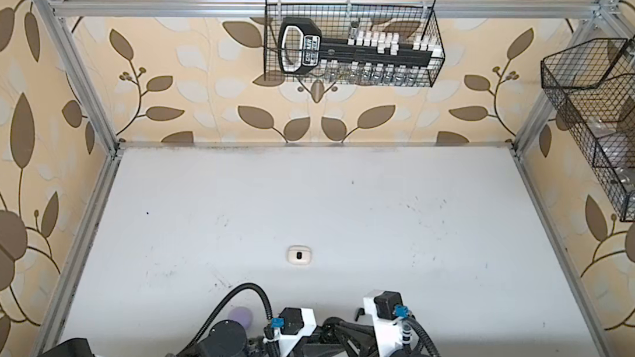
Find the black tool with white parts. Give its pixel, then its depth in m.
(302, 50), 0.857 m
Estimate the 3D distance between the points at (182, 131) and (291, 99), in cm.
33.1
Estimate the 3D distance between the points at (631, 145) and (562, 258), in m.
0.344
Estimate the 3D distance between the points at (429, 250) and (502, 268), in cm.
16.5
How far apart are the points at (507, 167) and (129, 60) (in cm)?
103.9
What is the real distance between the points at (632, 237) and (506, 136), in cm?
44.8
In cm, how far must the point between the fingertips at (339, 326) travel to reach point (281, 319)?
11.8
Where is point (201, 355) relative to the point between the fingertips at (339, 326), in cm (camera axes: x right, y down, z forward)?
-20.3, 1.3, -8.5
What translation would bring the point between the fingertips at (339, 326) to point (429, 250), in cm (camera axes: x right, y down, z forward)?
25.1, -7.6, 32.5
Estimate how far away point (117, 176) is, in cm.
117.4
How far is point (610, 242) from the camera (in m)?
0.926
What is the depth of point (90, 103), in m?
1.136
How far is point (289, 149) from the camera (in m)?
1.222
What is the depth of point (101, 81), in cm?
110.7
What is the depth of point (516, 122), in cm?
119.5
